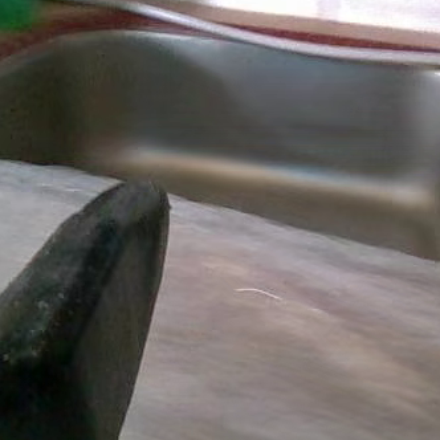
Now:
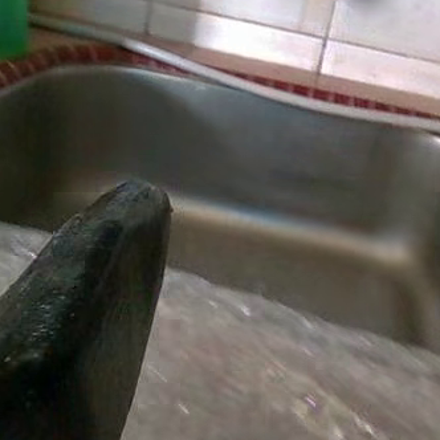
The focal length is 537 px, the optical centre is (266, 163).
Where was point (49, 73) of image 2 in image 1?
[56, 41]
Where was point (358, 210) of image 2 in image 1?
[375, 153]
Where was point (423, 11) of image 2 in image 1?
out of view
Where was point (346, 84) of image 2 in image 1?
[355, 27]
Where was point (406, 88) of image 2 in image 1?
[417, 27]
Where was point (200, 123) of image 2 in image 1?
[210, 80]
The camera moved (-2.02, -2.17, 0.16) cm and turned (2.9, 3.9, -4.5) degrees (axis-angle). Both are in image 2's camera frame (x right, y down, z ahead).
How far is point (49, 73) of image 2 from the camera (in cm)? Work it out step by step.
Match in image 1: (56, 41)
Lens distortion: small
With the camera's turn undone = (56, 41) rotated by (-2.9, -3.9, 4.5) degrees = (25, 48)
Disparity in y = 48 - 73 = -25 px
Pixels from centre = 48 - 163 = -115 px
Depth = (focal length * move down - pixels from centre * move ahead) / disparity = (537 * (-2.17) - (-115) * 0.16) / (-25) = (-1165.29 - (-18.4)) / (-25) = -1146.89 / (-25) = 45.9 cm
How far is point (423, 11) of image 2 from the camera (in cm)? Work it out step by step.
Match in image 1: out of view, so can't triangulate
Depth by eye ~ 53.5 cm
